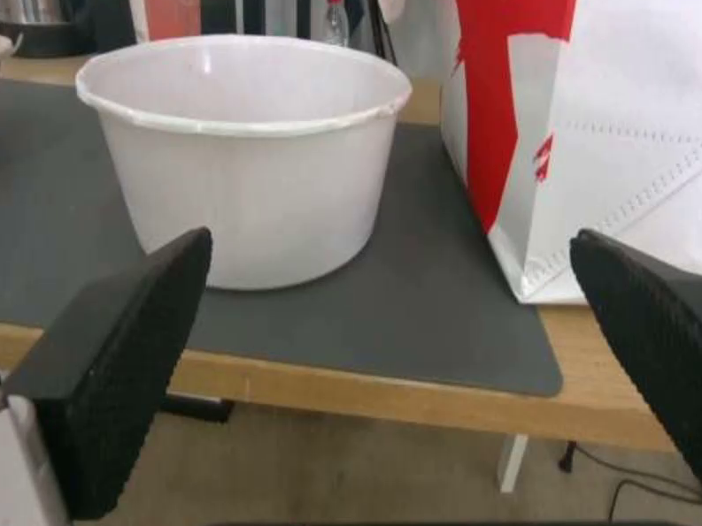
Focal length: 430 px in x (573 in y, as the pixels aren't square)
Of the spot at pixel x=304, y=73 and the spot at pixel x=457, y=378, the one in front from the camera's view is the spot at pixel x=457, y=378.
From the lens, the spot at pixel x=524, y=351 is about 23.8 cm away.
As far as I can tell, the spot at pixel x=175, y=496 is 112.7 cm from the camera.
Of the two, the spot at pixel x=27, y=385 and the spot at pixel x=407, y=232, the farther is the spot at pixel x=407, y=232.
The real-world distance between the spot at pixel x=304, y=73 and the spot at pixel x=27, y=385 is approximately 36.5 cm.
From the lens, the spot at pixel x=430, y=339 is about 24.1 cm away.
